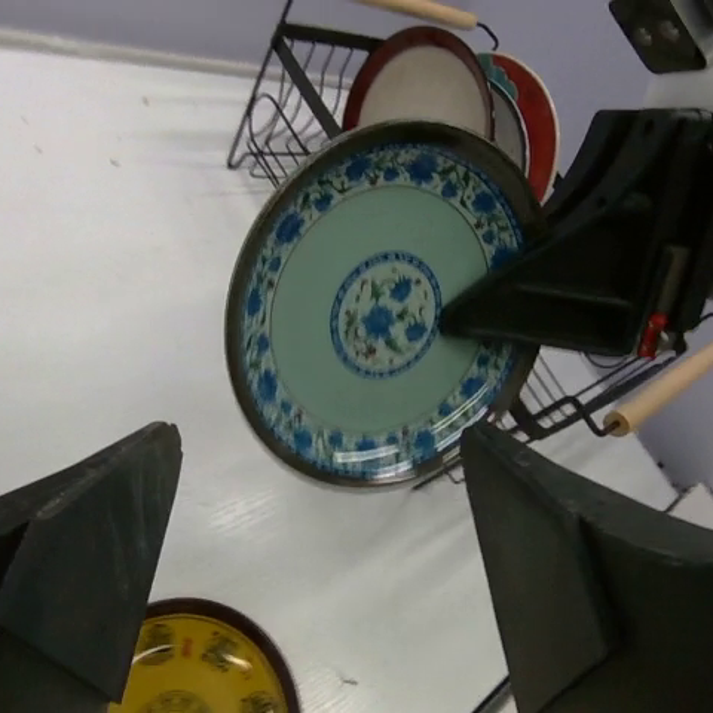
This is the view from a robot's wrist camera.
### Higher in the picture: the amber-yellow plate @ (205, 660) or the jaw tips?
the jaw tips

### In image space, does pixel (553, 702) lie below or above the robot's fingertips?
below

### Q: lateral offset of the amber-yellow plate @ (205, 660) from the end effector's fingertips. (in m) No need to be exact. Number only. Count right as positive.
-0.08

